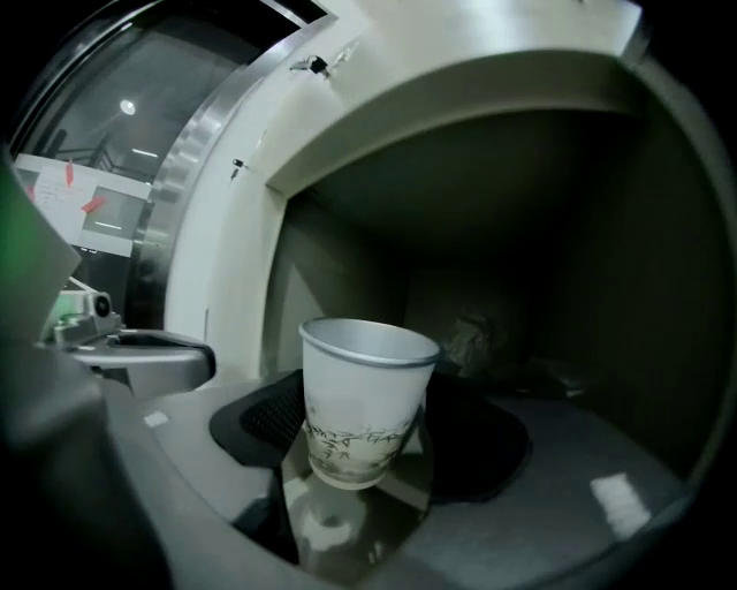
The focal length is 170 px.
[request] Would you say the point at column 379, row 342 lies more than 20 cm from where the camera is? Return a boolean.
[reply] false
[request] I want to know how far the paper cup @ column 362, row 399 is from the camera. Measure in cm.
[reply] around 5.6 cm
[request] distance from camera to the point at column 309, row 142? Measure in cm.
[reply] around 9.4 cm
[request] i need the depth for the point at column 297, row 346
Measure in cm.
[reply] around 20.6 cm
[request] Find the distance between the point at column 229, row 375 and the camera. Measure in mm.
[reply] around 129 mm
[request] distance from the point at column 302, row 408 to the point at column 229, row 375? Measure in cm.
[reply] around 11.2 cm
